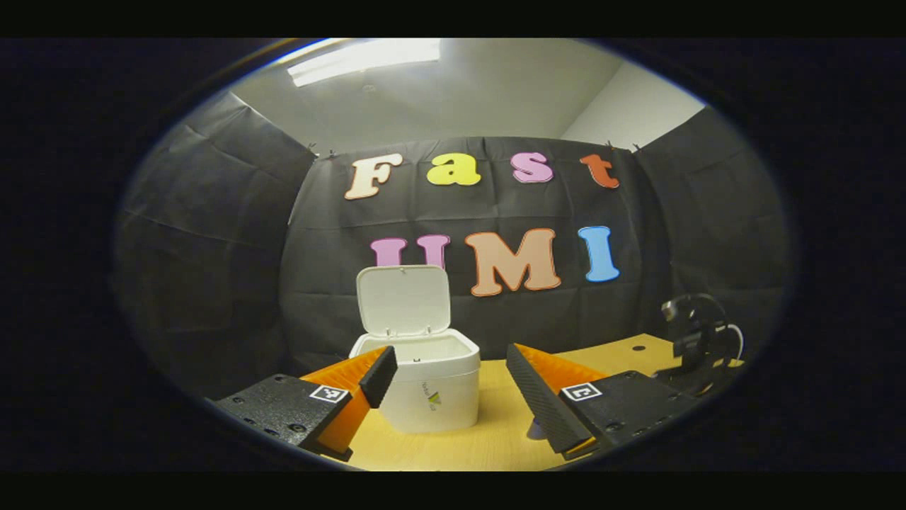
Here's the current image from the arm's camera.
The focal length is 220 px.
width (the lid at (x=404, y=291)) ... 8 inches
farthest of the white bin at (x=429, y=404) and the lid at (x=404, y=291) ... the lid
